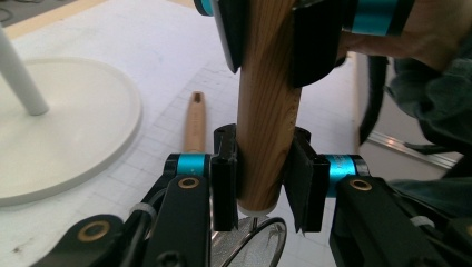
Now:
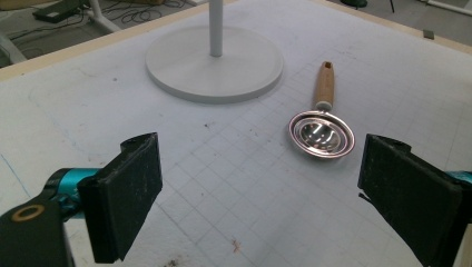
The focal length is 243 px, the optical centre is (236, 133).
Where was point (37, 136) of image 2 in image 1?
out of view
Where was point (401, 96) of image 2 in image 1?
hidden
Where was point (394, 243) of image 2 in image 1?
out of view
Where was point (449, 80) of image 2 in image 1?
[321, 88]
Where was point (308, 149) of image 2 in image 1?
hidden
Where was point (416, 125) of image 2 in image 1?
hidden
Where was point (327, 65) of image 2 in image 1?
[197, 97]
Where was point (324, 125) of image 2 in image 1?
hidden
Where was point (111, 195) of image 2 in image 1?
on the gripper
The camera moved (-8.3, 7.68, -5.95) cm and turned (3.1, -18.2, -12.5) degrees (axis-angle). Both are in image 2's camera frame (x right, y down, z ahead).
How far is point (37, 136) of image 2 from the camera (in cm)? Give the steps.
Same point in image 1: out of view, so can't triangulate
Depth ≈ 25.5 cm
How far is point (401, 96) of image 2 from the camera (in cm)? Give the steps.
Same point in image 1: hidden, so can't triangulate
Depth ≈ 35.2 cm
